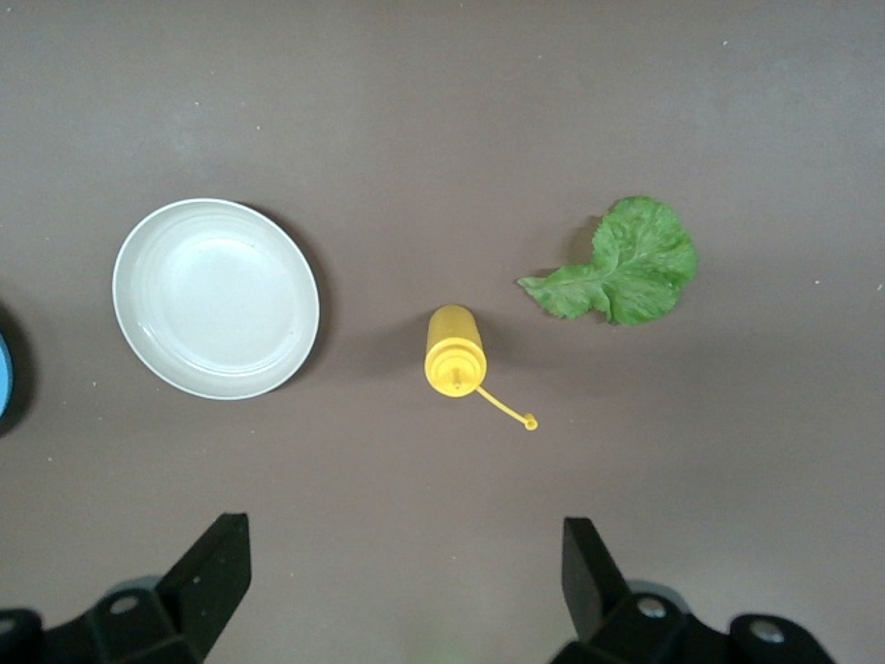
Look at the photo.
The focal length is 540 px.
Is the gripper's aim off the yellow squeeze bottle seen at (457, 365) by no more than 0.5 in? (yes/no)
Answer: no
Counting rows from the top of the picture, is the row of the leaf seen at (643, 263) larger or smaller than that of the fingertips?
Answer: smaller
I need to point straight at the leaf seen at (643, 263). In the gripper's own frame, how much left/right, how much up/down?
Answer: right 20.6 cm, up 8.7 cm
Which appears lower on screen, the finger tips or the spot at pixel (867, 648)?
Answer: the spot at pixel (867, 648)
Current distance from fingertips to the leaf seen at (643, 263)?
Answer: 42.8 cm
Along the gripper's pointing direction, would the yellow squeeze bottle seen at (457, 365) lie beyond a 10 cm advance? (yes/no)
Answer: yes
